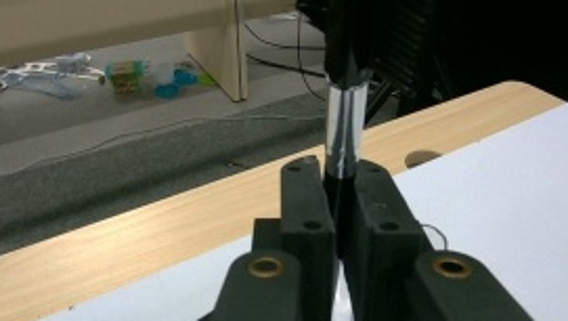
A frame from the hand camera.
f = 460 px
What distance is the pen at (342,122) from the camera at in m? Answer: Approx. 0.092 metres
Along the viewing direction, how far away is pixel (294,246) in m? Answer: Approx. 0.080 metres
depth check: pixel (548,177) beyond pixel (275,80)? Answer: No
How much distance separates the camera from pixel (168,120) in m? Answer: Approx. 1.682 metres
Tell which is farther away: pixel (147,212) or pixel (80,126). Answer: Pixel (80,126)
how far apart pixel (548,177) and the pen at (342,122)
Measure in m. Answer: Approx. 0.403 metres
What is the depth value of pixel (518,170) in m? Answer: Approx. 0.426 metres
So how far is pixel (80,126) from pixel (275,80) in m? Answer: Approx. 0.795 metres
